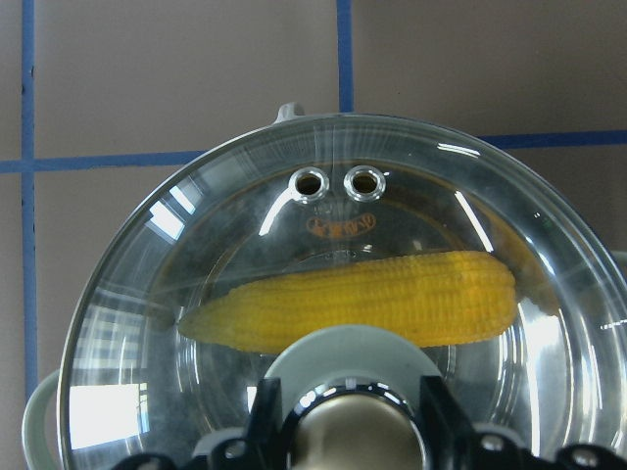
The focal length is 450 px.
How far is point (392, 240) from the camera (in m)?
0.235
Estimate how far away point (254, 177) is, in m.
0.211
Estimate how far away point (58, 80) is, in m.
0.343
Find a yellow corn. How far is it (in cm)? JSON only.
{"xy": [452, 298], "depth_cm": 22.5}
